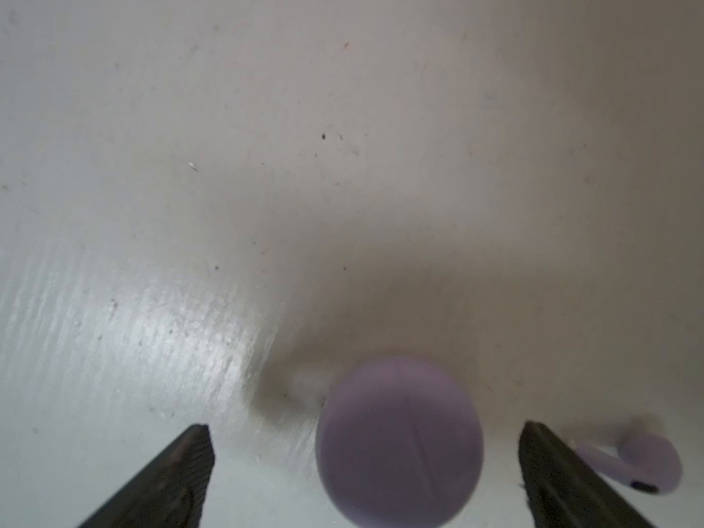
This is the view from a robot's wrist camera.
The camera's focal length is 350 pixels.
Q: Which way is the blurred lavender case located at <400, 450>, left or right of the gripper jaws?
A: For alignment with the blurred lavender case located at <400, 450>, the direction of travel is right.
